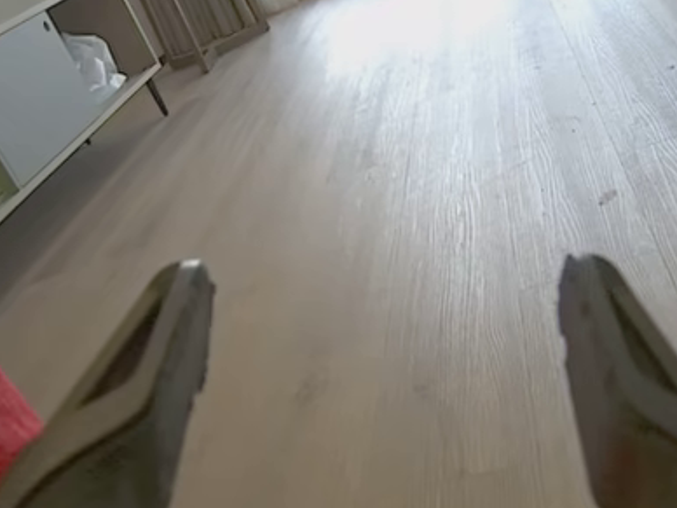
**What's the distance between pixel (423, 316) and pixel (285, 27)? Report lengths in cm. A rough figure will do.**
222 centimetres.

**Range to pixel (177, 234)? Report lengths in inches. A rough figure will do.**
69 inches.

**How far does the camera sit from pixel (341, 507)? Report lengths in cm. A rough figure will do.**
90 centimetres.

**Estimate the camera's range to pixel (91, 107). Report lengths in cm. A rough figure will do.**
224 centimetres.

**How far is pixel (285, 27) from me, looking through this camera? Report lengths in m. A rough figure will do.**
3.12 metres.

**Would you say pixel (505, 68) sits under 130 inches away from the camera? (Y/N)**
Y.

